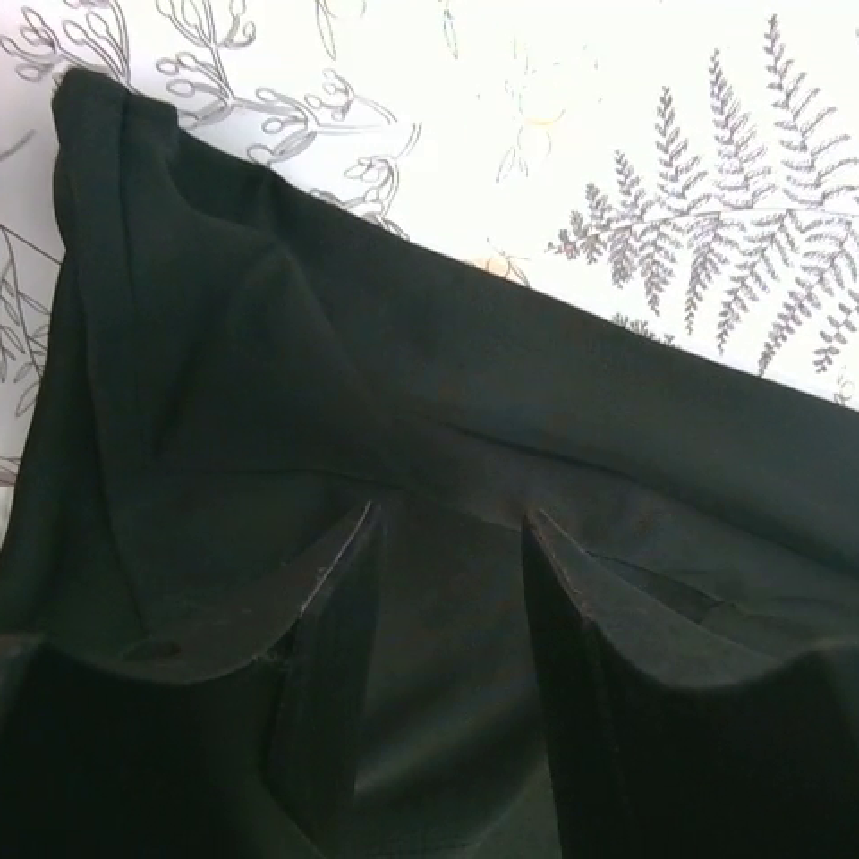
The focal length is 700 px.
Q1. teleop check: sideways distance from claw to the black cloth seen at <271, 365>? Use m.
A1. left by 0.044 m

